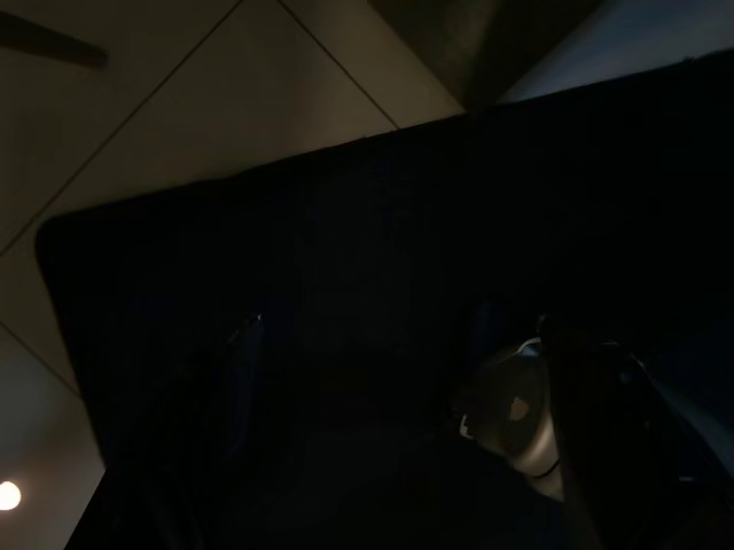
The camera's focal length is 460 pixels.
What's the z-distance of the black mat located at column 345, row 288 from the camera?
589 millimetres

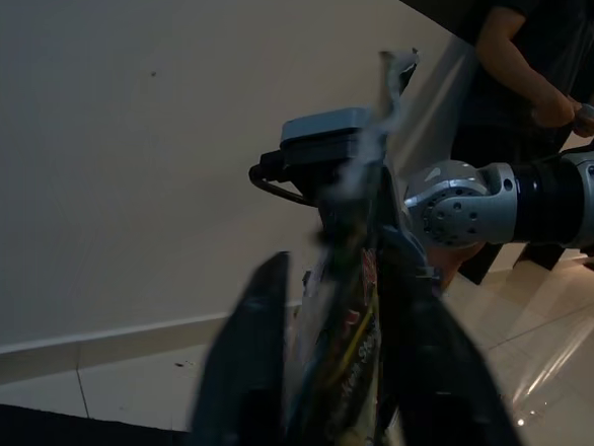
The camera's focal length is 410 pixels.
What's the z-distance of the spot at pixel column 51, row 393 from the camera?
907 millimetres

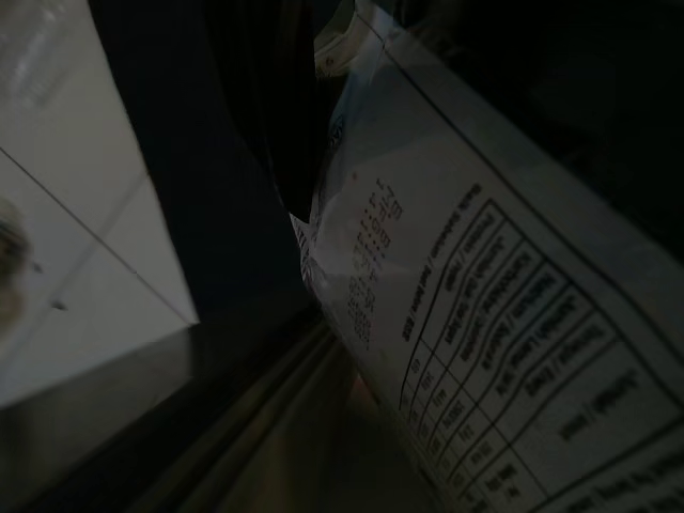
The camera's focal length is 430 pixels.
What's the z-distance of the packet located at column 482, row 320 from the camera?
88 millimetres

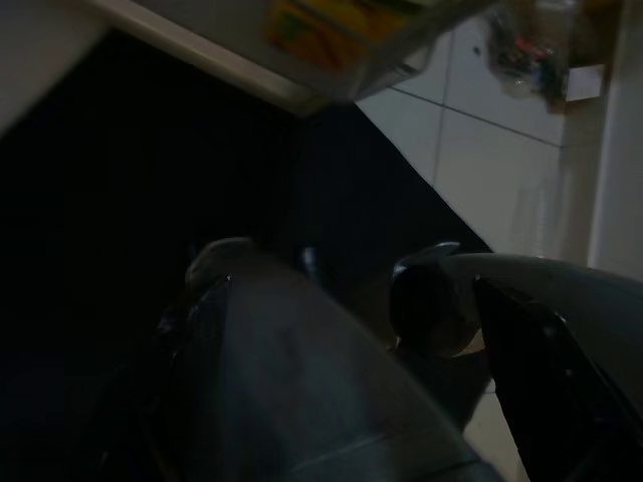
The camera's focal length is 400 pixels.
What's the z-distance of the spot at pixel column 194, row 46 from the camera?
538 millimetres

